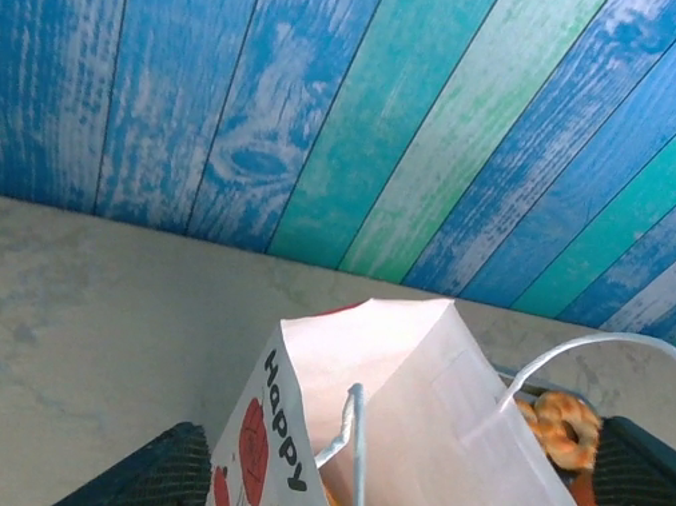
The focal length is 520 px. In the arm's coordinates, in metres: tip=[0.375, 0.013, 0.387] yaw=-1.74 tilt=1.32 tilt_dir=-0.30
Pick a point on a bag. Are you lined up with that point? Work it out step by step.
Bag: pixel (409, 453)
Where the gripper would land if lowered vertically: below the picture
Offset right in the picture ≈ 0.117 m
Offset up in the picture ≈ 0.127 m
Picture right, in the arm's axes = (cos(yaw), sin(yaw)) = (cos(-1.74), sin(-1.74)) = (-0.168, -0.986)
Picture up, in the arm's axes = (-sin(yaw), cos(yaw)) = (0.986, -0.168)
Move = offset right * picture right + offset up * picture up = 0.117 * (-0.168, -0.986) + 0.127 * (0.986, -0.168) = (0.106, -0.137) m
Target = tip + move = (0.375, 0.013) + (0.106, -0.137) = (0.481, -0.124) m
Distance to move = sqrt(0.106^2 + (-0.137)^2) = 0.173 m
Lined up (within 0.02 m)? 0.173 >= 0.02, so no
